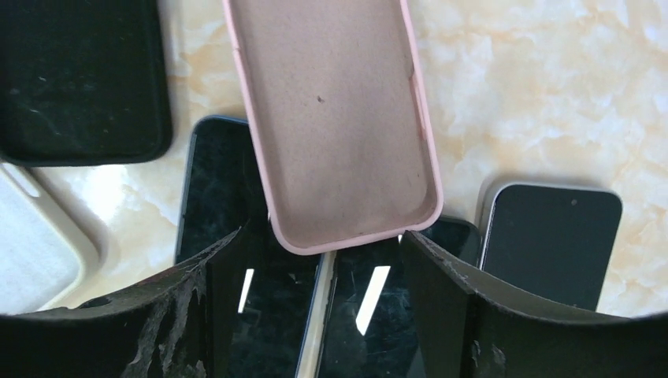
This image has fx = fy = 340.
Query: Which side of the pale case at pixel column 31, row 244 do I nudge, left or right, so it ends up closer to the middle of the image? Format: JSON
Result: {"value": "left"}
Query: If someone blew on the pale case at pixel column 31, row 244 from the side facing the middle of the photo, which way would it drift in the image, right or left? Format: JSON
Result: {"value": "left"}
